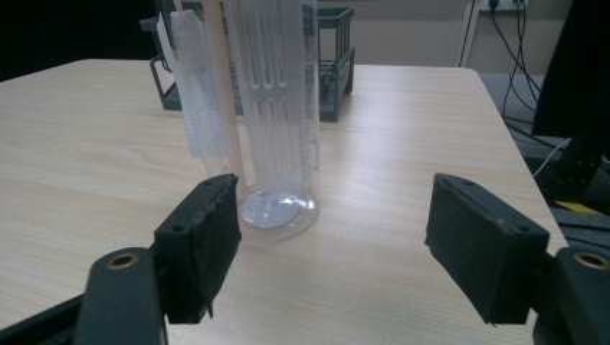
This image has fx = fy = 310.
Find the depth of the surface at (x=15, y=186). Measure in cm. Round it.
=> Approximately 27 centimetres
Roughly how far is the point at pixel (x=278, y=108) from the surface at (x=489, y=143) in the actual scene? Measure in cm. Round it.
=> Approximately 22 centimetres
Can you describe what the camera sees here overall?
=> Two dark gripper fingers reach over a table, with a tall clear container standing near the left finger. A rack-like holder sits behind the container. Cables and dark equipment are visible off to the right of the table.
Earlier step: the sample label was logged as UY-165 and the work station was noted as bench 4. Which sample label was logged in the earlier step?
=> It was UY-165.
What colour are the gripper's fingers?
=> The gripper's fingers are black.
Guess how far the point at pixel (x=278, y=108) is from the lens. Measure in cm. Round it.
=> Approximately 16 centimetres
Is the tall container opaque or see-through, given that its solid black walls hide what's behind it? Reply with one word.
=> See-through
